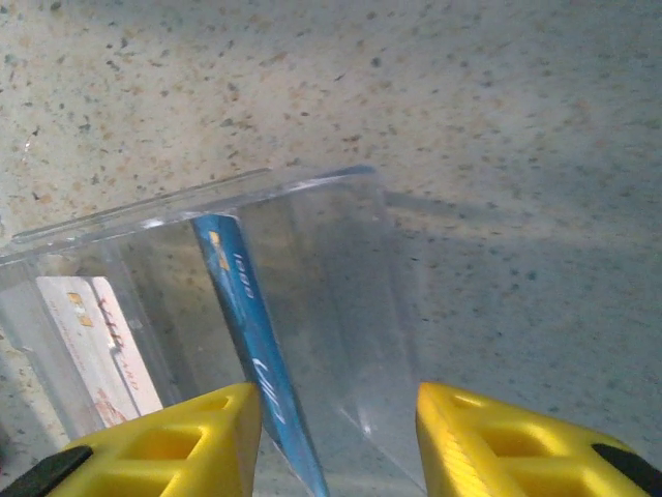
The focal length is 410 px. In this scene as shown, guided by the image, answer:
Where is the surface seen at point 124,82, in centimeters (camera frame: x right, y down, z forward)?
(-6.9, -5.7, 13.3)

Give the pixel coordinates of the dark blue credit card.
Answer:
(240,300)

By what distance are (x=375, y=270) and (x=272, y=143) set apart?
0.063 meters

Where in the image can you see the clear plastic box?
(331, 202)

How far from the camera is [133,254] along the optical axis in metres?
0.147

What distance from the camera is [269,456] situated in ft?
0.579

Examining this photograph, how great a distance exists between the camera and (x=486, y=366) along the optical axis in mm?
183

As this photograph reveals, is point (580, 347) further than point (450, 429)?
Yes

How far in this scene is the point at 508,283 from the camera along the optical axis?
17.4cm

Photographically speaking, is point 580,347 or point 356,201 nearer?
point 356,201

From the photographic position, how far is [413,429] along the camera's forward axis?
18.5 centimetres

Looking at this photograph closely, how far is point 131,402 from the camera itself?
0.415 ft

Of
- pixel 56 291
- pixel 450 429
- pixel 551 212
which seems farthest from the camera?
pixel 551 212

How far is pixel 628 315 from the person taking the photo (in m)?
0.188

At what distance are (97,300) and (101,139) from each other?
0.059m

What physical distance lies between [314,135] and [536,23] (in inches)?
3.67

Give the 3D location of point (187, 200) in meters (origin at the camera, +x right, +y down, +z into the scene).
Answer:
(-0.052, -0.019, 0.145)

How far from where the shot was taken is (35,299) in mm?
139

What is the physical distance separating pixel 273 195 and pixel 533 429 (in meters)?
0.111
